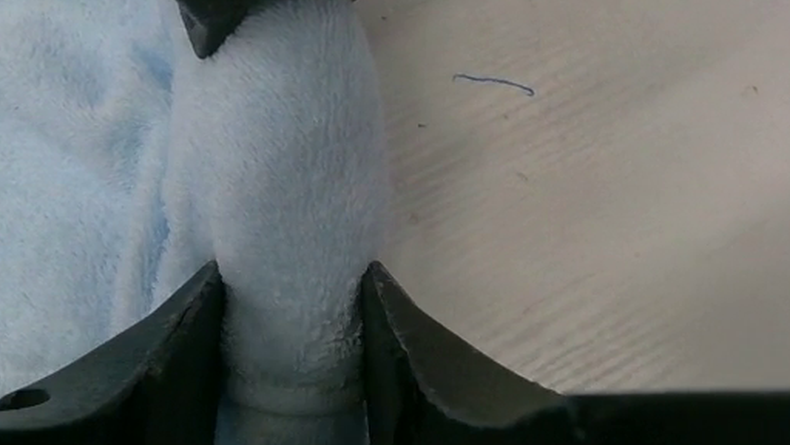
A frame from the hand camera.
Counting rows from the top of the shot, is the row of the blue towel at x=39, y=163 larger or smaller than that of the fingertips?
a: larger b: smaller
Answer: b: smaller
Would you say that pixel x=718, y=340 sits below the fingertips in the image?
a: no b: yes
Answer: b: yes
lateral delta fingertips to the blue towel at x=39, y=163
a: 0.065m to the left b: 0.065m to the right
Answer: a: 0.065m to the left
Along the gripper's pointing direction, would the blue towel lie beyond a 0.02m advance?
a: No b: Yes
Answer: b: Yes
